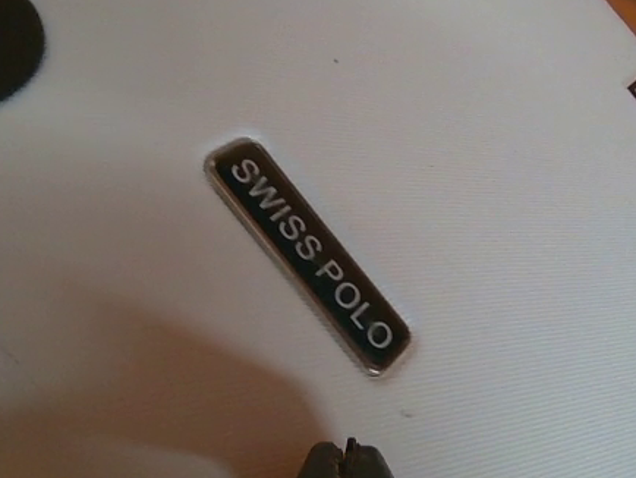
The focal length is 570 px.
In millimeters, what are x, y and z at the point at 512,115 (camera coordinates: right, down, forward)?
(50, -32, 149)

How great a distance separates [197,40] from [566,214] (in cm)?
9.5

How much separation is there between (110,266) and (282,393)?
1.43 inches

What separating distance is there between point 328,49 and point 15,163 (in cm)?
7.3

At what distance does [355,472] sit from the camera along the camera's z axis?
7.6 centimetres

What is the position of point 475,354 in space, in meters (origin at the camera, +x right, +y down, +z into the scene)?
(0.032, 0.023, 0.113)

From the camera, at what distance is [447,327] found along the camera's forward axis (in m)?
0.113

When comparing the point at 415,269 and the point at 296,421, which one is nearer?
the point at 296,421

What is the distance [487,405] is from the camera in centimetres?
10.9

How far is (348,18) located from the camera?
14.4 centimetres

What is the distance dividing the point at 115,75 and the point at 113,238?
0.113 feet

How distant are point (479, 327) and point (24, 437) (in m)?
0.084

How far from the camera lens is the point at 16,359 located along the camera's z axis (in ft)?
0.284

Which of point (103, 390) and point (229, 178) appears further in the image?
point (229, 178)

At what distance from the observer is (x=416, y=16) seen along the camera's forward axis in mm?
153

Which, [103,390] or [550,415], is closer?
[103,390]

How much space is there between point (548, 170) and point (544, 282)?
0.033 metres

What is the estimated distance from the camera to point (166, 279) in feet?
0.326

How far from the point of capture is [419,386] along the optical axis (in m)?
0.106

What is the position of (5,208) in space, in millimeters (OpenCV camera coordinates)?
(-52, -5, 95)

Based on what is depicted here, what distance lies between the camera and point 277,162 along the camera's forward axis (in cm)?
11.8
